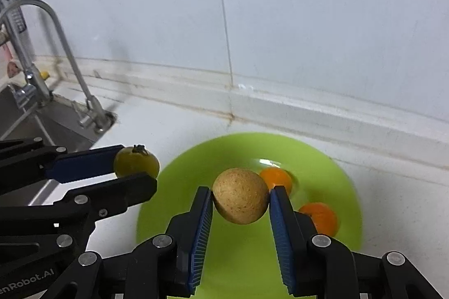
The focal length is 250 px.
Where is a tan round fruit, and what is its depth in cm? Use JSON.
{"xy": [240, 190], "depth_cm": 11.1}
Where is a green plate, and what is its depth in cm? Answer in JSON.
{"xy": [242, 292], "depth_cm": 18.3}
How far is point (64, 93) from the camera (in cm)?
49.2
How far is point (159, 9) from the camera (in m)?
0.307
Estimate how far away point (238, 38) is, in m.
0.291
